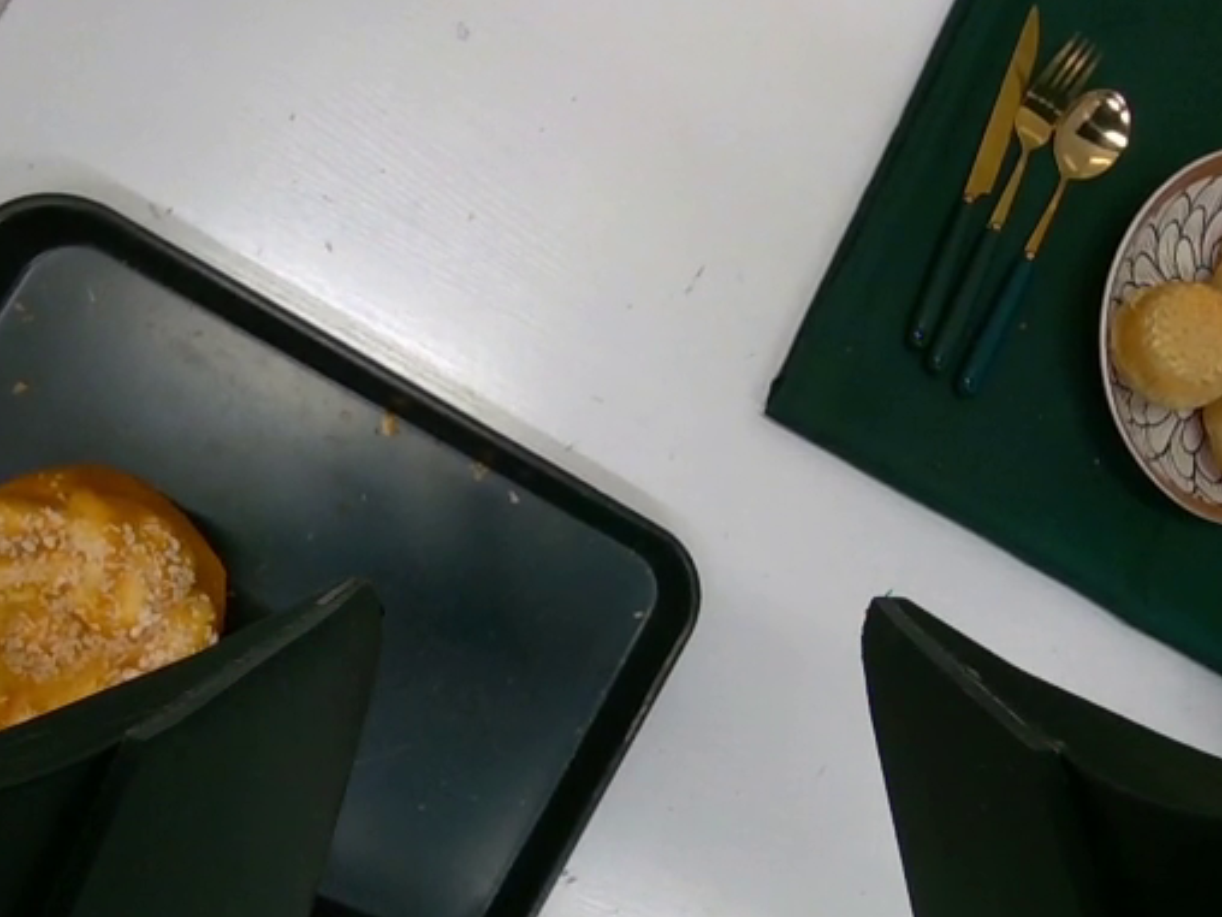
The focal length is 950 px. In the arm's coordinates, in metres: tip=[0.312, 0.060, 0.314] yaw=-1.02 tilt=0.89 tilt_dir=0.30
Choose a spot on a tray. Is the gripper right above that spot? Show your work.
Tray: pixel (68, 338)
Spot straight below the gripper: (454, 519)
Gap right in the picture: about -0.158 m
Gap up in the picture: about 0.077 m
Picture right, in the arm's axes = (cos(yaw), sin(yaw)) = (cos(-1.02), sin(-1.02)) = (0.523, -0.852)
Picture up, in the arm's axes = (-sin(yaw), cos(yaw)) = (0.852, 0.523)
Move = gap right * picture right + gap up * picture up = -0.158 * (0.523, -0.852) + 0.077 * (0.852, 0.523) = (-0.017, 0.175) m
Goal = tip + move = (0.312, 0.060) + (-0.017, 0.175) = (0.295, 0.235) m
Distance to move = sqrt((-0.017)^2 + 0.175^2) = 0.176 m
Lined up (within 0.02 m)? 0.176 >= 0.02, so no
